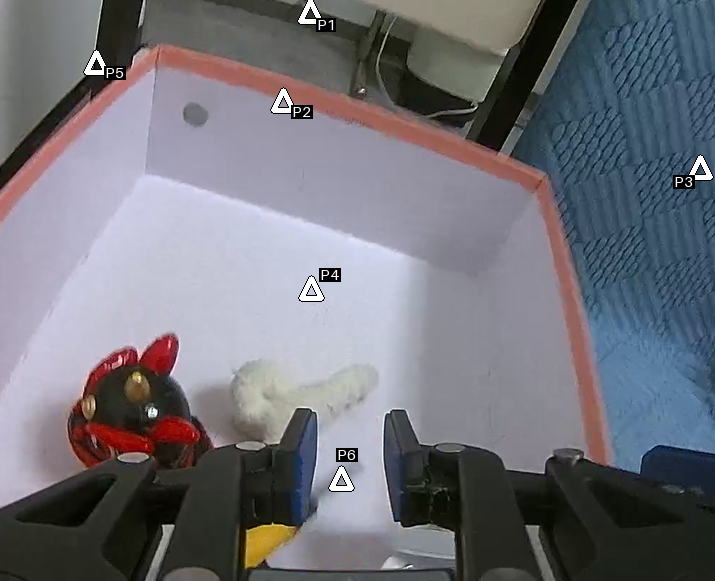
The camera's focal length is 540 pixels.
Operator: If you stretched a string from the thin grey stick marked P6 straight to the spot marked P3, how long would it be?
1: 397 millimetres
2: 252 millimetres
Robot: 1
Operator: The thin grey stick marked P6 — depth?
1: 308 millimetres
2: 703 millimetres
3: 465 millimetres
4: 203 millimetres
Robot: 1
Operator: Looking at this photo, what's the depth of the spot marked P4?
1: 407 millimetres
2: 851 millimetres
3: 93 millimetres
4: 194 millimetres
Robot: 1
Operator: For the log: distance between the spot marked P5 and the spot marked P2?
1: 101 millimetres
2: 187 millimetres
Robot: 2
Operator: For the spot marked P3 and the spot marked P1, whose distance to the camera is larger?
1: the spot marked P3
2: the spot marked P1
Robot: 2
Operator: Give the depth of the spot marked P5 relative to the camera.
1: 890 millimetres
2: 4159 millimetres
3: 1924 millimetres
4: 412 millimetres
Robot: 4
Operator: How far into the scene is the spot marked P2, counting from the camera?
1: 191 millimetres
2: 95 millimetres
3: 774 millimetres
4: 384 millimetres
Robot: 4
